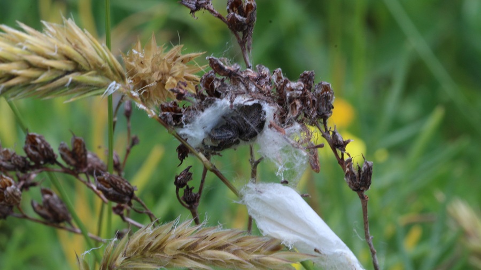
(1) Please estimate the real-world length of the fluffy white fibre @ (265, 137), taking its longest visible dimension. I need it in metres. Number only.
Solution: 0.016
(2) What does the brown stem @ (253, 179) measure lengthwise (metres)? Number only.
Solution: 0.012
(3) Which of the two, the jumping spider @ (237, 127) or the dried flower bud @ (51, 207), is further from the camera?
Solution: dried flower bud
